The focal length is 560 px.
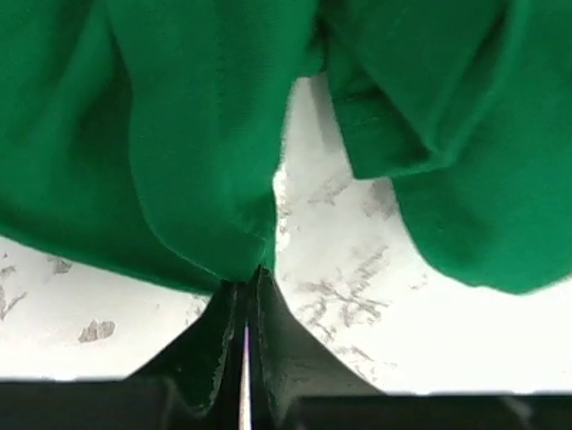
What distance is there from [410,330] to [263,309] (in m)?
0.101

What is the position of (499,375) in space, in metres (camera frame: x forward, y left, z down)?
(0.224, -0.084, 0.063)

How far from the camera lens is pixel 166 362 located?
8.6cm

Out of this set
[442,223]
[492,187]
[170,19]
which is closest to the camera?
[170,19]

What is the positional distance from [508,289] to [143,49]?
0.119 meters

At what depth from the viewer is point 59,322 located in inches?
6.12

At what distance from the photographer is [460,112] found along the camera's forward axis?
0.110m

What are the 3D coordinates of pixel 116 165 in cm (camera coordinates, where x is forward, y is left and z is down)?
(13.4, 4.1, -1.2)

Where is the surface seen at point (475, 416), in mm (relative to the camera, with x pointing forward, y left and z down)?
(33, -11, 12)

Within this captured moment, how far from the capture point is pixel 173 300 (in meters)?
0.164

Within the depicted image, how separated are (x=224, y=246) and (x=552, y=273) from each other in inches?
3.51

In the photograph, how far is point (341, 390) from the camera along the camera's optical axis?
7.8 centimetres

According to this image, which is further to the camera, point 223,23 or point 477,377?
point 477,377

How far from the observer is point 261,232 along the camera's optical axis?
14.2 cm

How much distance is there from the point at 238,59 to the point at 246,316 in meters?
0.051

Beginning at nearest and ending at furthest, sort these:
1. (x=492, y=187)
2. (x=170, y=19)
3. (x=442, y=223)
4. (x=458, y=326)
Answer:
1. (x=170, y=19)
2. (x=492, y=187)
3. (x=442, y=223)
4. (x=458, y=326)

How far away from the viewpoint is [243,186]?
12.6 centimetres

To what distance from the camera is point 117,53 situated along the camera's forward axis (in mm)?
117

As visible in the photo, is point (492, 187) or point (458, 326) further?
point (458, 326)

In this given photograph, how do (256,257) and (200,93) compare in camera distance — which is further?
(256,257)

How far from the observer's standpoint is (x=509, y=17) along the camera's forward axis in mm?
98

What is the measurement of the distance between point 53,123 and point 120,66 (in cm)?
2.1

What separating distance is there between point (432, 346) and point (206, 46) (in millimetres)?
144
